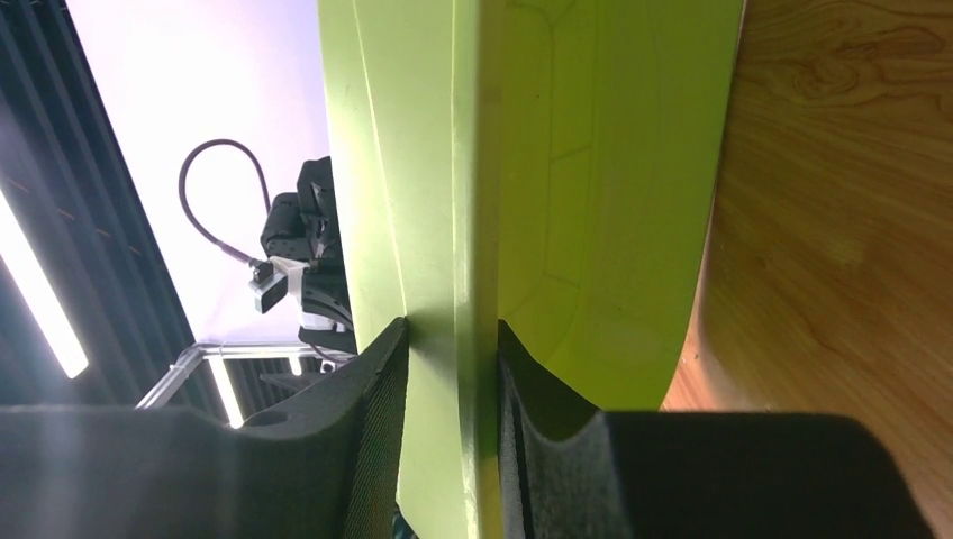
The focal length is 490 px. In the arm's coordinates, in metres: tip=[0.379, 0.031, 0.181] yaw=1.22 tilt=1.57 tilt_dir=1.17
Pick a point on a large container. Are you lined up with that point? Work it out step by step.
Large container: pixel (527, 112)
Going straight down, the gripper lands: right of the image
Error right in the image ≈ 0.148 m (as if seen from straight overhead; perspective puts the point's pixel left of the landing spot)
Error up in the image ≈ 0.008 m
Image right, in the arm's axes = (cos(yaw), sin(yaw)) = (cos(1.22), sin(1.22)) = (0.344, 0.939)
Image up, in the arm's axes = (-sin(yaw), cos(yaw)) = (-0.939, 0.344)
Move = error right * image right + error up * image up = 0.148 * (0.344, 0.939) + 0.008 * (-0.939, 0.344) = (0.043, 0.142) m
Goal = tip + move = (0.379, 0.031) + (0.043, 0.142) = (0.422, 0.173) m
Distance to move = sqrt(0.043^2 + 0.142^2) = 0.148 m
Lined up (within 0.02 m)? 0.148 >= 0.02, so no
